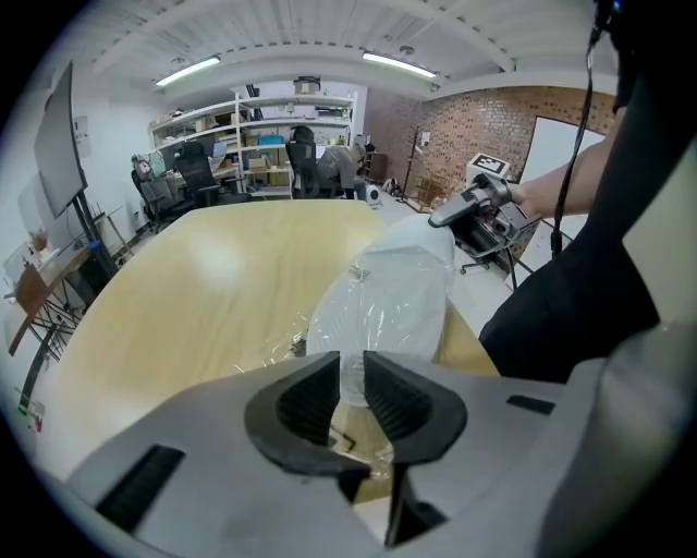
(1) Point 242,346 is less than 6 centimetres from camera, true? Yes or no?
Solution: No
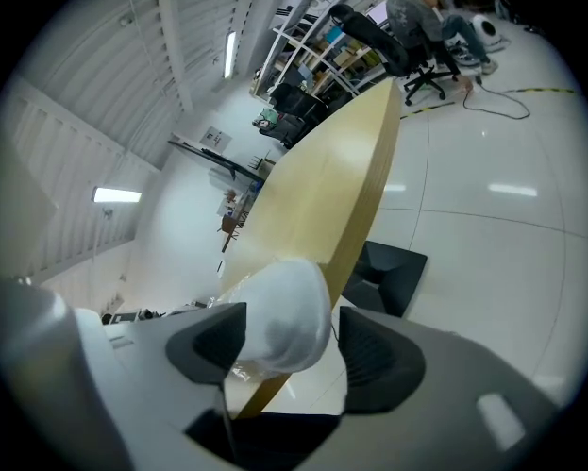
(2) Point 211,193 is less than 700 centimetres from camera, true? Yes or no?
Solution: Yes
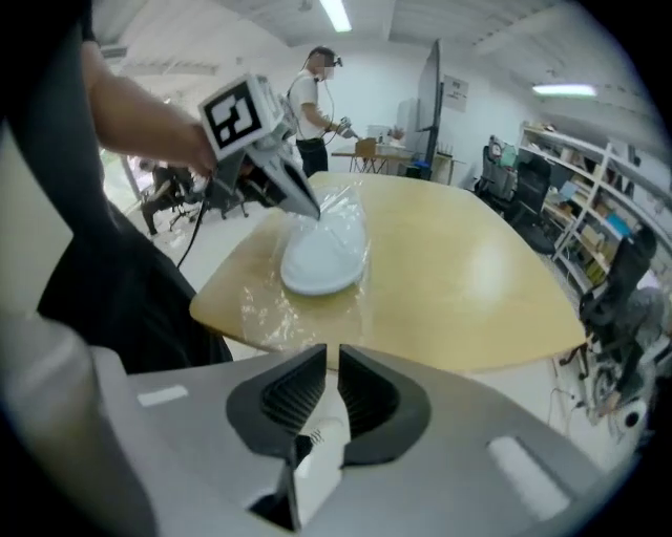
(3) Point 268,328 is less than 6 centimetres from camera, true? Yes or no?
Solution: No
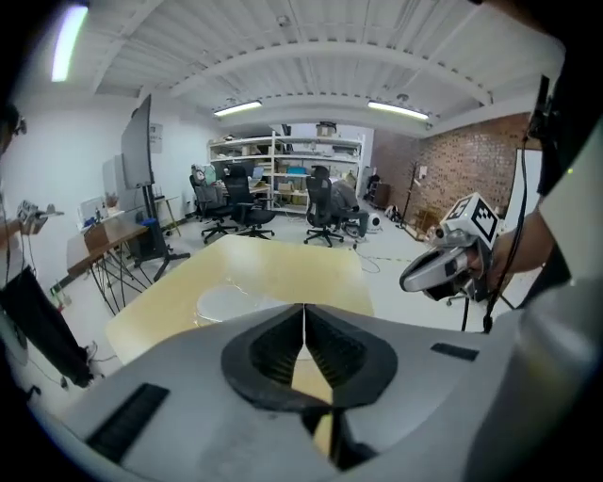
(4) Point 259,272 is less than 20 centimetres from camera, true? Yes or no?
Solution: No
